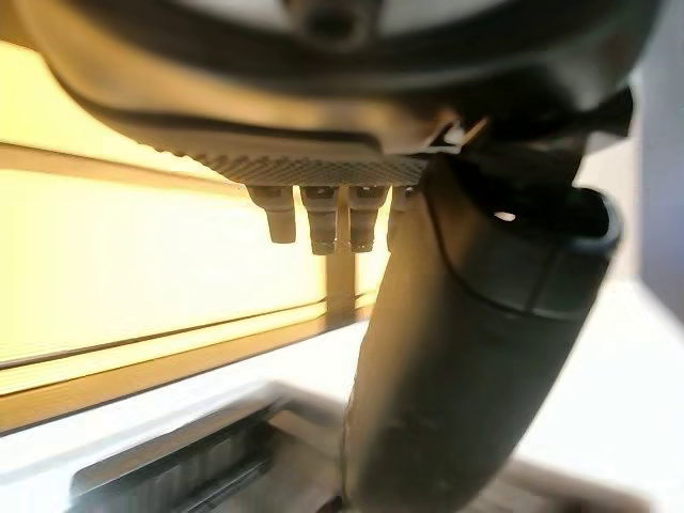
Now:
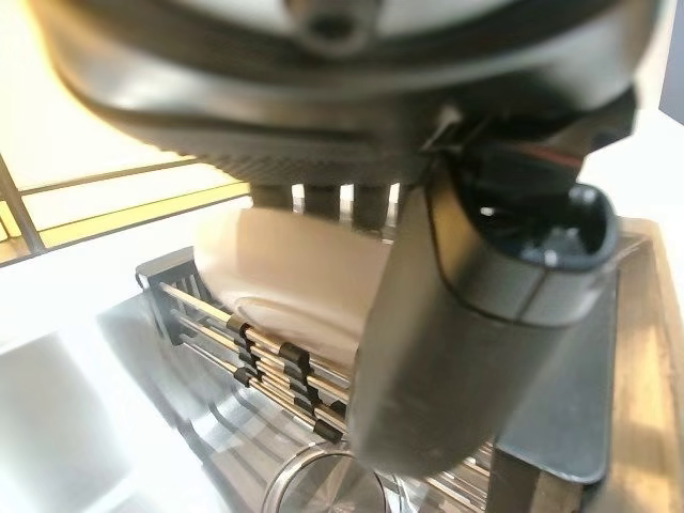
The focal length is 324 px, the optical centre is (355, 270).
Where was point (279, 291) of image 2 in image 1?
out of view
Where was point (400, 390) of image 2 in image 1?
on the gripper
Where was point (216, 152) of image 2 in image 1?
on the gripper
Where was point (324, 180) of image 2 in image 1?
on the gripper
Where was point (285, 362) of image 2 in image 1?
out of view
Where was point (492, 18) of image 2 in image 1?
on the gripper
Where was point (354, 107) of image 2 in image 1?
on the gripper
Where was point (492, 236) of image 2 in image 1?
on the gripper
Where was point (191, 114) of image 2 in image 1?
on the gripper
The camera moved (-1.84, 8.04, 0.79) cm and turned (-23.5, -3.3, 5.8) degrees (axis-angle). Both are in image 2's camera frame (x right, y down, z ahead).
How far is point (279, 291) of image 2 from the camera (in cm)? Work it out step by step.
Same point in image 1: out of view, so can't triangulate
Depth: about 9.8 cm
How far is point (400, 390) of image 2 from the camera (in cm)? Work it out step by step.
Same point in image 1: it moves with the camera, so can't triangulate
Depth: about 7.3 cm
